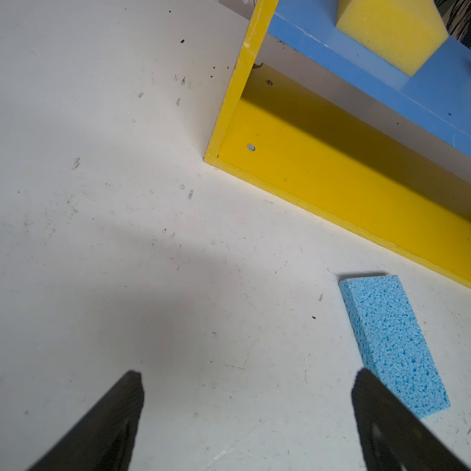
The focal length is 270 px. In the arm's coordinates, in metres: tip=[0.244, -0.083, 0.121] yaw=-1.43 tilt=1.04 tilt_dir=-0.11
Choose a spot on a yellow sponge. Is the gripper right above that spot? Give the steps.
Yellow sponge: pixel (400, 28)
Going straight down, the gripper lands at: (184, 386)
Error right in the image ≈ 0.094 m
Error up in the image ≈ 0.201 m
Image right, in the arm's axes = (cos(yaw), sin(yaw)) = (cos(-1.43), sin(-1.43)) = (0.140, -0.990)
Image up, in the arm's axes = (-sin(yaw), cos(yaw)) = (0.990, 0.140)
Move = error right · image right + error up · image up = 0.094 · (0.140, -0.990) + 0.201 · (0.990, 0.140) = (0.212, -0.065) m
Goal = tip + move = (0.244, -0.083) + (0.212, -0.065) = (0.456, -0.148) m
Length of the move = √(0.212² + (-0.065)²) = 0.222 m
Lined up (within 0.02 m)? 0.222 ≥ 0.02, so no
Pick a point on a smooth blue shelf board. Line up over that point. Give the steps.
Smooth blue shelf board: pixel (440, 99)
Going straight down, the gripper lands at: (184, 386)
Error right in the image ≈ 0.152 m
Error up in the image ≈ 0.184 m
Image right, in the arm's axes = (cos(yaw), sin(yaw)) = (cos(-1.43), sin(-1.43)) = (0.140, -0.990)
Image up, in the arm's axes = (-sin(yaw), cos(yaw)) = (0.990, 0.140)
Move = error right · image right + error up · image up = 0.152 · (0.140, -0.990) + 0.184 · (0.990, 0.140) = (0.203, -0.125) m
Goal = tip + move = (0.244, -0.083) + (0.203, -0.125) = (0.447, -0.208) m
Length of the move = √(0.203² + (-0.125)²) = 0.238 m
Already lined up (within 0.02 m)? 0.238 ≥ 0.02, so no
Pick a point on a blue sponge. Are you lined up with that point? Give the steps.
Blue sponge: pixel (395, 352)
Going straight down, the gripper lands at: (184, 386)
Error right in the image ≈ 0.194 m
Error up in the image ≈ 0.027 m
Image right, in the arm's axes = (cos(yaw), sin(yaw)) = (cos(-1.43), sin(-1.43)) = (0.140, -0.990)
Image up, in the arm's axes = (-sin(yaw), cos(yaw)) = (0.990, 0.140)
Move = error right · image right + error up · image up = 0.194 · (0.140, -0.990) + 0.027 · (0.990, 0.140) = (0.054, -0.188) m
Goal = tip + move = (0.244, -0.083) + (0.054, -0.188) = (0.298, -0.271) m
Length of the move = √(0.054² + (-0.188)²) = 0.196 m
Lined up (within 0.02 m)? 0.196 ≥ 0.02, so no
